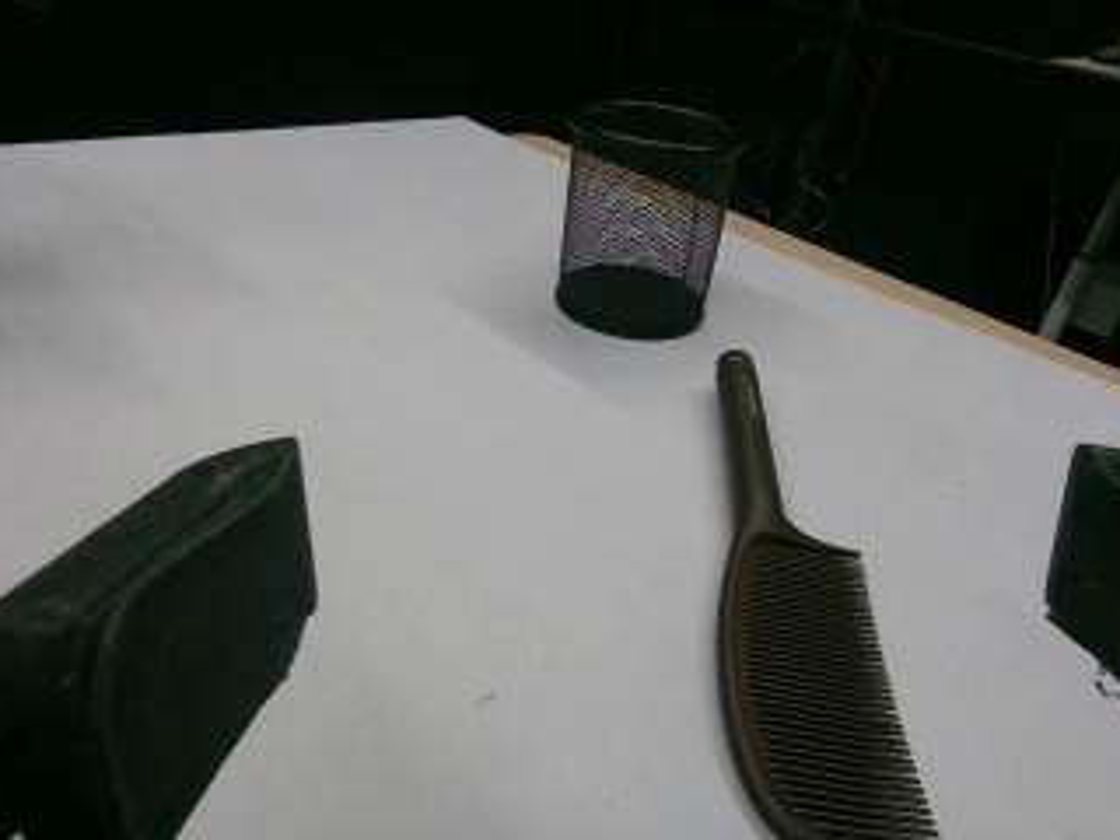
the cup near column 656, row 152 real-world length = 125 mm
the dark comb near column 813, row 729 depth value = 201 mm
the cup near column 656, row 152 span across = 76 mm
